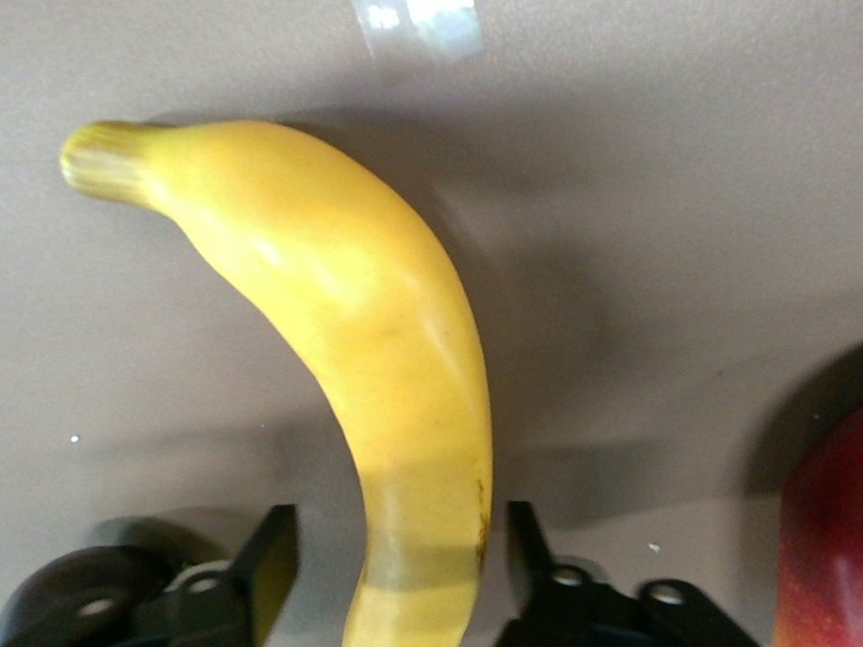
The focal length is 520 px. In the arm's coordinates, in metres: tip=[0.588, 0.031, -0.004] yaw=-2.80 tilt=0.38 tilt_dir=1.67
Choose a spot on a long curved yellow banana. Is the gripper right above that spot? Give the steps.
Long curved yellow banana: at (321, 245)
Where the gripper would land: (402, 526)
Offset right in the picture ~ -0.008 m
Offset up in the picture ~ 0.098 m
Picture right, in the arm's axes = (cos(yaw), sin(yaw)) = (cos(-2.80), sin(-2.80)) = (-0.942, -0.335)
Picture up, in the arm's axes = (-sin(yaw), cos(yaw)) = (0.335, -0.942)
Move = offset right * picture right + offset up * picture up = -0.008 * (-0.942, -0.335) + 0.098 * (0.335, -0.942) = (0.040, -0.090) m
Goal = tip + move = (0.588, 0.031) + (0.040, -0.090) = (0.628, -0.059) m
Length of the move = sqrt(0.040**2 + (-0.090)**2) = 0.098 m
Lined up (within 0.02 m)? 0.098 >= 0.02, so no
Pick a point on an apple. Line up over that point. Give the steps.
Apple: at (819, 613)
Where the gripper would land: (402, 526)
Offset right in the picture ~ 0.107 m
Offset up in the picture ~ 0.009 m (measured parallel to the ground, though from here the point appears below the landing spot)
Picture right, in the arm's axes = (cos(yaw), sin(yaw)) = (cos(-2.80), sin(-2.80)) = (-0.942, -0.335)
Picture up, in the arm's axes = (-sin(yaw), cos(yaw)) = (0.335, -0.942)
Move = offset right * picture right + offset up * picture up = 0.107 * (-0.942, -0.335) + 0.009 * (0.335, -0.942) = (-0.098, -0.044) m
Goal = tip + move = (0.588, 0.031) + (-0.098, -0.044) = (0.490, -0.013) m
Length of the move = sqrt((-0.098)**2 + (-0.044)**2) = 0.107 m
Lined up before moving (within 0.02 m)? 0.107 >= 0.02, so no
